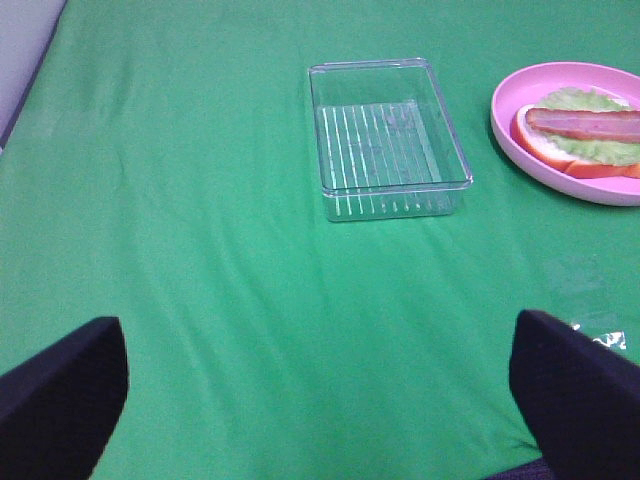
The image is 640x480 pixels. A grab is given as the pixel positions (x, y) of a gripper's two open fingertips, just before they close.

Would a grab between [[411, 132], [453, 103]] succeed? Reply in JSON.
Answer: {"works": true}

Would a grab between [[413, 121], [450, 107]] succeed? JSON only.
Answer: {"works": true}

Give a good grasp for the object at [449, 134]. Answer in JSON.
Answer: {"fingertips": [[417, 133], [461, 133]]}

